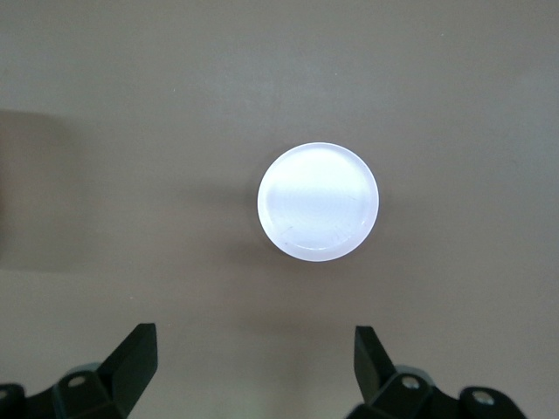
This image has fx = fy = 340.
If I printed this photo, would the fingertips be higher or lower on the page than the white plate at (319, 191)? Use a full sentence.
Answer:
The fingertips are lower in the photo.
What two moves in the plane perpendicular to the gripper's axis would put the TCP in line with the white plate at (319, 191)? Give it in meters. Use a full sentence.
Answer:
Aligning the claw with the white plate at (319, 191) in the end effector's frame takes 0.072 m to the right and 0.047 m up.
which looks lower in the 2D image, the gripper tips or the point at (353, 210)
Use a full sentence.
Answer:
The gripper tips are lower in the 2D image.
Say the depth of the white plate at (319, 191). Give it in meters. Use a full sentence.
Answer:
The white plate appears at a camera distance of 0.525 m.
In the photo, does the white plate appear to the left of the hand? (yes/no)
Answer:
No
